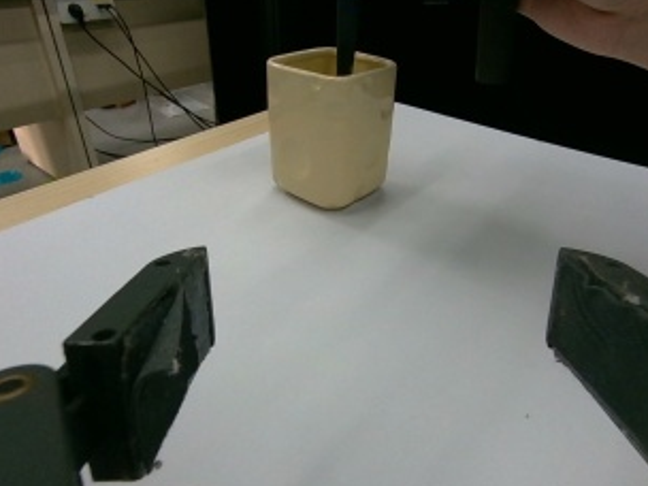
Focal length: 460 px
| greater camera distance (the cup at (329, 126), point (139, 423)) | cup at (329, 126) |
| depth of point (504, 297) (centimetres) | 30.3 |
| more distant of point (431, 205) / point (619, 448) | point (431, 205) |
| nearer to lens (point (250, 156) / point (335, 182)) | point (335, 182) |
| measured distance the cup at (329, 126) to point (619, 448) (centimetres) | 26.4 |
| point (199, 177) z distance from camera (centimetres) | 43.3 |
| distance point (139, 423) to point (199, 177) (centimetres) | 38.3 |
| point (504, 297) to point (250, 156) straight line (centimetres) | 28.8 |
